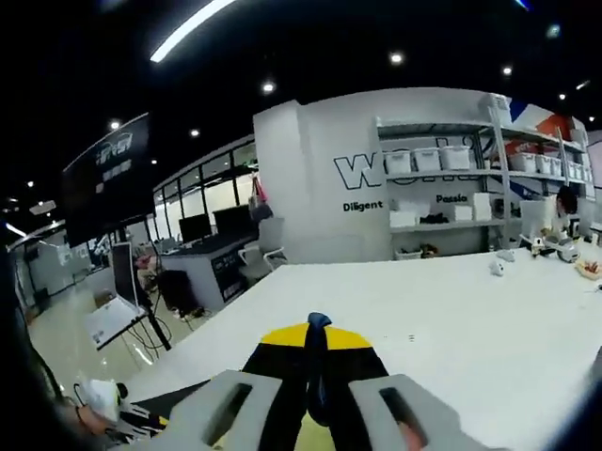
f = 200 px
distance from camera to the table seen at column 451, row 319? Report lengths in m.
0.49 m

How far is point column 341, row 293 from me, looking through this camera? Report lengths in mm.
761 mm

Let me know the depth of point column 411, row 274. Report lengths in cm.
89 cm

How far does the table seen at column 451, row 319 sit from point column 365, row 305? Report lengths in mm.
319 mm

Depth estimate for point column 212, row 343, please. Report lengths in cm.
45 cm

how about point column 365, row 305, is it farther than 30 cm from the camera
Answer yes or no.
yes

